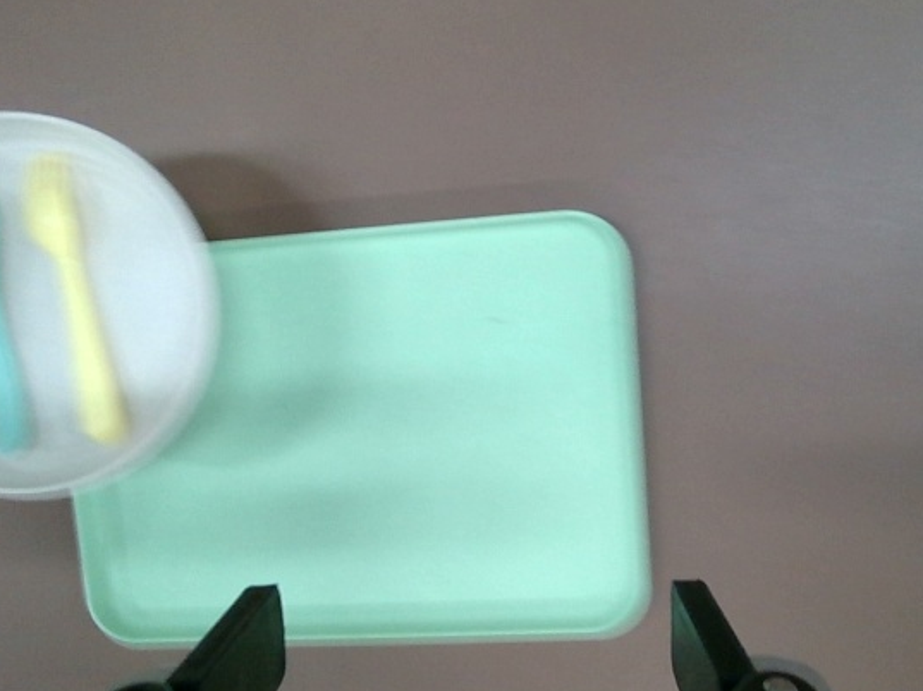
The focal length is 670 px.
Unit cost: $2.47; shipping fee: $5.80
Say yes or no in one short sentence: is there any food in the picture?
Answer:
No, there is no food in view.
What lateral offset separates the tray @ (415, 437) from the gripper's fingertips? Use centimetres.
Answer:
left: 5.5 centimetres
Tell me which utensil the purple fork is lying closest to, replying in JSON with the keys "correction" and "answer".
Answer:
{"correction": "The fork is yellow, not purple.", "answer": "A light blue utensil, only partly in view."}
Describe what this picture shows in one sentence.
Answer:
A white round plate holding a yellow fork and a partly visible light blue utensil overlaps the corner of a mint green rectangular tray on a brownish surface, with two dark gripper fingers at the bottom edge.
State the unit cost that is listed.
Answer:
$2.47
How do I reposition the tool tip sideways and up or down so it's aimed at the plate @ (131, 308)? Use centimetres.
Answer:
left: 22.1 centimetres, up: 5.9 centimetres
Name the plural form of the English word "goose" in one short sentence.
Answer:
The plural of "goose" is "geese".
